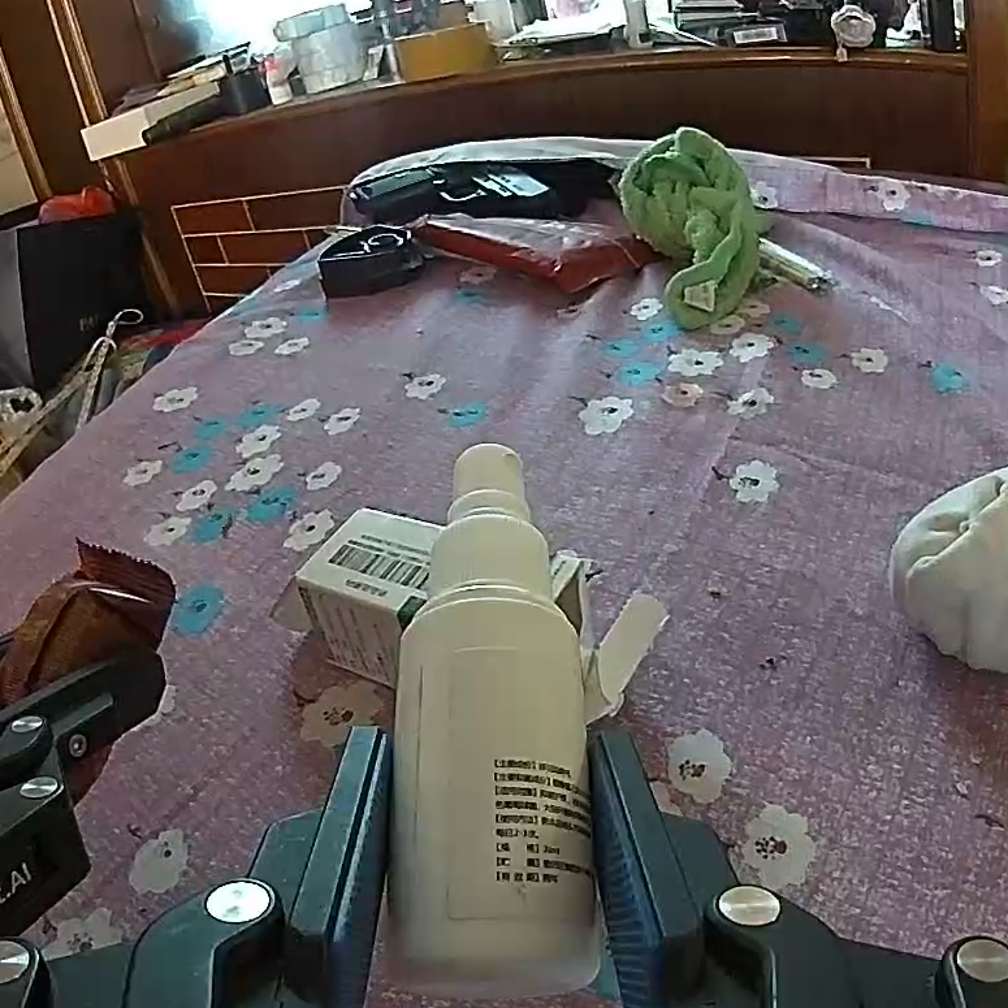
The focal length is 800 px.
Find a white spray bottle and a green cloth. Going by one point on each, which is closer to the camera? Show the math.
White spray bottle: at (493, 899), depth: about 9.4 cm
Green cloth: at (680, 195), depth: about 40.2 cm
Compare the depths: 9.4 < 40.2
Closer to the camera: white spray bottle
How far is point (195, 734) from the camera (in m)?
0.23
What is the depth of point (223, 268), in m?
1.12
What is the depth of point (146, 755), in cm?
22.5
